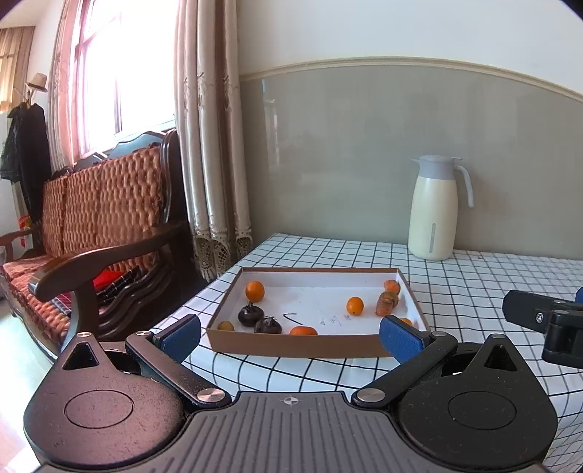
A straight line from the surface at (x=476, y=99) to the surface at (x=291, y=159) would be 24.0 in long.
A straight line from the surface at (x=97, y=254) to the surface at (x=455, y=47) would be 45.0 in long.
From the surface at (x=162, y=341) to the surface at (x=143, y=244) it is 28.9 in.
